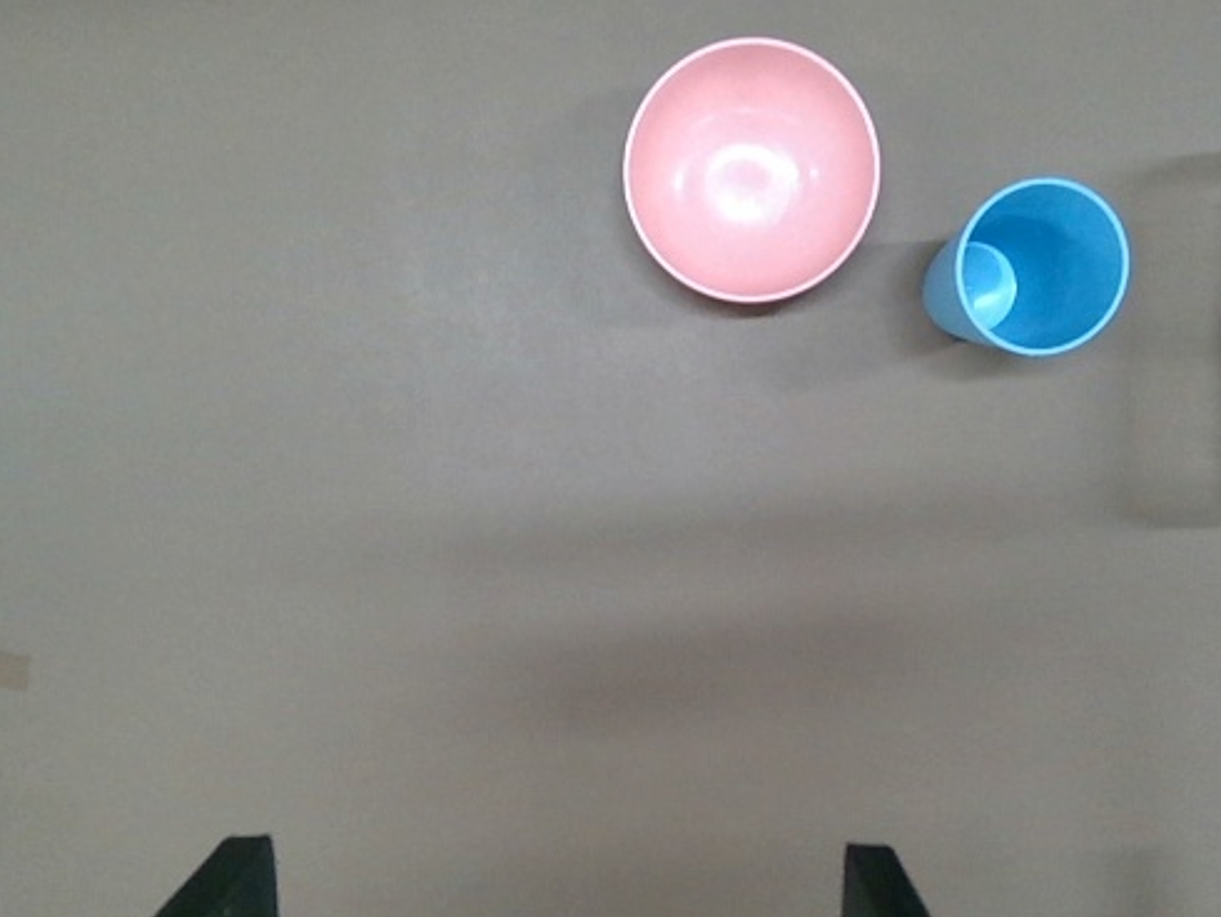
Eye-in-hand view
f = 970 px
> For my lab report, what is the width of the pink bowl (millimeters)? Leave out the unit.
133
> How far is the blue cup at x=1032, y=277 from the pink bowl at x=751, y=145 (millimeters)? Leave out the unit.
174
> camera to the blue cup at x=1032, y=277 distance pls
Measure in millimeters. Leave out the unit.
536
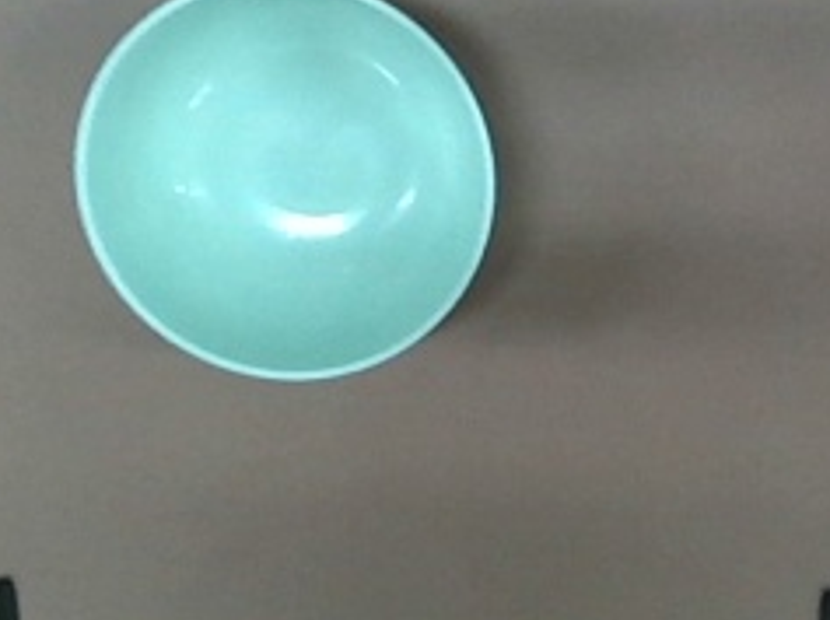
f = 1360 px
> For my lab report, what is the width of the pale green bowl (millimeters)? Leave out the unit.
137
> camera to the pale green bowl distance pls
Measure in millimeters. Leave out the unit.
480
